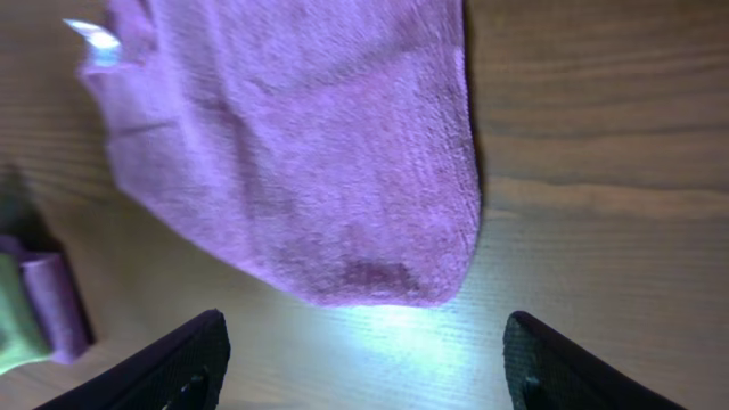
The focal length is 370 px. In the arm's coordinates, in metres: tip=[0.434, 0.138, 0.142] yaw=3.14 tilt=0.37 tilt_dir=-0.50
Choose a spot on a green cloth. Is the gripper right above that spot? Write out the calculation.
Green cloth: at (24, 345)
Spot straight below the gripper: (435, 209)
Offset right in the image ≈ -0.385 m
Offset up in the image ≈ -0.168 m
Image right, in the arm's axes = (cos(yaw), sin(yaw)) = (cos(3.14), sin(3.14)) = (-1.000, 0.002)
Image up, in the arm's axes = (-sin(yaw), cos(yaw)) = (-0.002, -1.000)
Move = offset right · image right + offset up · image up = -0.385 · (-1.000, 0.002) + (-0.168) · (-0.002, -1.000) = (0.385, 0.167) m
New position = tip + move = (0.434, 0.138) + (0.385, 0.167) = (0.819, 0.305) m
Length of the move = √(0.385² + 0.167²) = 0.420 m
Lined up (within 0.02 m)? 0.420 ≥ 0.02, so no
